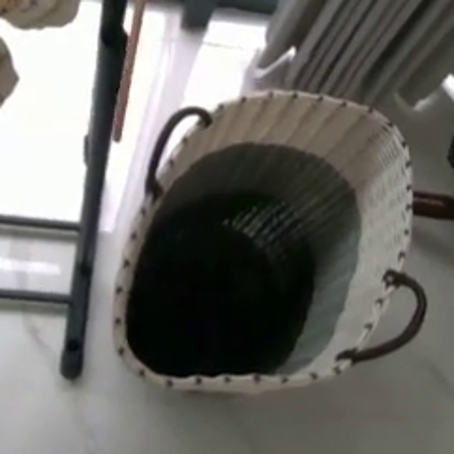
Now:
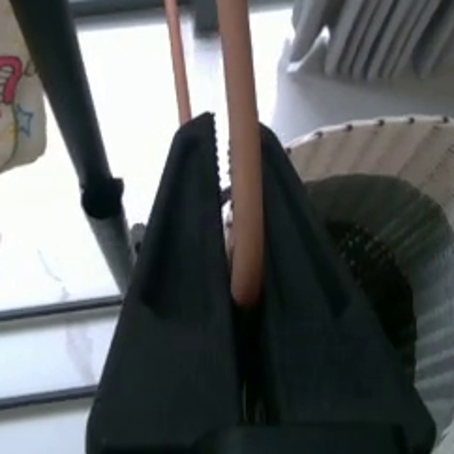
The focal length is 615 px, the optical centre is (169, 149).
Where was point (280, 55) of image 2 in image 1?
[250, 61]
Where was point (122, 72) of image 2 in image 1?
hidden
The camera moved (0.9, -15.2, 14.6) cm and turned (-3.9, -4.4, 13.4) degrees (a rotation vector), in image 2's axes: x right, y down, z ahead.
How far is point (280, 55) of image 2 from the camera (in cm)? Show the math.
Match in image 1: (250, 61)
Lens distortion: small
Corrected for the turn = (250, 61) rotated by (3.9, 4.4, -13.4) degrees = (271, -6)
Shift in y = -6 - 55 = -61 px
Pixels from centre = -6 - 149 = -155 px
Depth = (focal length × move down - pixels from centre × move ahead) / shift = (615 × (-15.2) - (-155) × 14.6) / (-61) = (-9348 - (-2263)) / (-61) = -7085 / (-61) = 116.1 cm
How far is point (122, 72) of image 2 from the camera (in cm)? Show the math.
Match in image 1: hidden, so can't triangulate
Depth ≈ 113.5 cm
